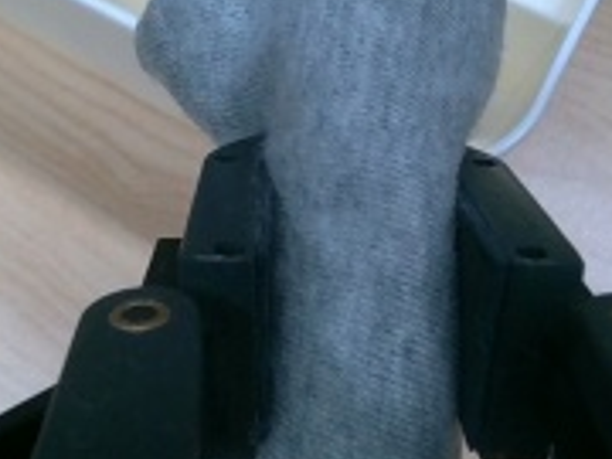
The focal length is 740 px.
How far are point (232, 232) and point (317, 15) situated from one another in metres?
0.03

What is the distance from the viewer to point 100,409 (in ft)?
0.19

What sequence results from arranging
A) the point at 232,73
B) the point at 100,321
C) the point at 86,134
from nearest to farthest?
the point at 100,321 → the point at 232,73 → the point at 86,134

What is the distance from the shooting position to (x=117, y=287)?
0.742ft

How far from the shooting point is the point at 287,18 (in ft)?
0.29

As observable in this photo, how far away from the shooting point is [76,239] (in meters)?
0.23

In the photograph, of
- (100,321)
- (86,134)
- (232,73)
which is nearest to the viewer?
(100,321)

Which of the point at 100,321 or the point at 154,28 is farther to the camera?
the point at 154,28

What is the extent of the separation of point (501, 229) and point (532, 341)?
0.01 meters

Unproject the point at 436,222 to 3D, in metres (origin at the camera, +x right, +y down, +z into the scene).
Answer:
(0.015, -0.001, 0.084)

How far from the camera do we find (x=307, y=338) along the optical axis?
0.08 metres

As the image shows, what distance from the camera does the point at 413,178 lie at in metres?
0.08

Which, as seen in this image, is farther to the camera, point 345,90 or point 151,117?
point 151,117

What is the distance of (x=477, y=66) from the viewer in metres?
0.09

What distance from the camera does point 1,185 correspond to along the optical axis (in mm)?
235

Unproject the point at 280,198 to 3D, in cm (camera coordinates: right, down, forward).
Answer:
(-0.3, -0.4, 8.7)

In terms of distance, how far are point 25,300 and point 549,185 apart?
16.5cm

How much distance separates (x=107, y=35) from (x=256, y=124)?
98 mm

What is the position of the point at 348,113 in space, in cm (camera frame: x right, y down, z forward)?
(0.5, -1.3, 8.3)

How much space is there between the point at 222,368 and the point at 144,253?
157 mm

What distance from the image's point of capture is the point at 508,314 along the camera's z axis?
7.5 cm

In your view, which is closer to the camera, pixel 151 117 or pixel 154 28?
pixel 154 28
